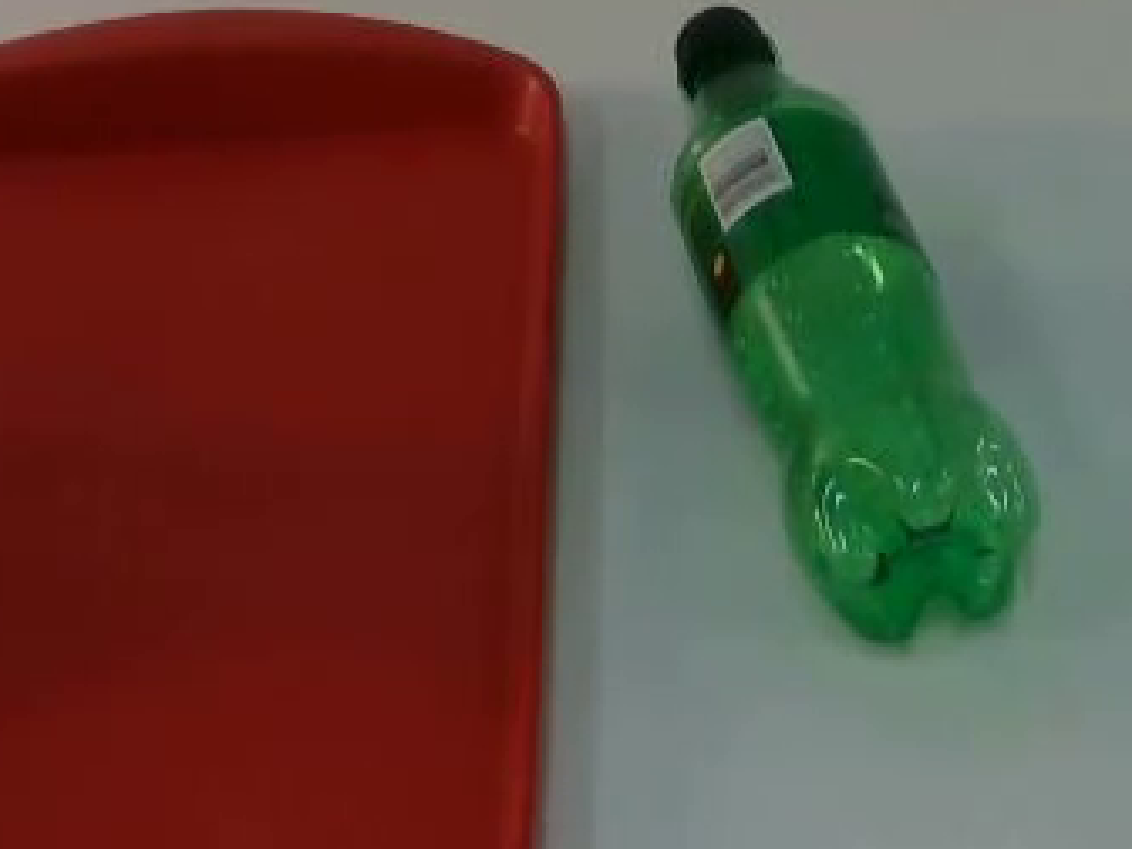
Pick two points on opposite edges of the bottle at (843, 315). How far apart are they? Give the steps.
True size ~ 5.5 cm
Edge pixels: (739, 366), (930, 273)
Size in the image = sqrt((930 - 739)**2 + (366 - 273)**2) = 212 px
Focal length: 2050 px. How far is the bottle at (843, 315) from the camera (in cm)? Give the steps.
Depth = focal length * true size / size in the image = 2050 * 5.5 / 212 = 53.2 cm
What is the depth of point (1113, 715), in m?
0.50
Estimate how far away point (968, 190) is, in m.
0.64
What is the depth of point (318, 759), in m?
0.50
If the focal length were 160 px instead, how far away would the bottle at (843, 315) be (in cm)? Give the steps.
Depth = focal length * true size / size in the image = 160 * 5.5 / 212 = 4.2 cm
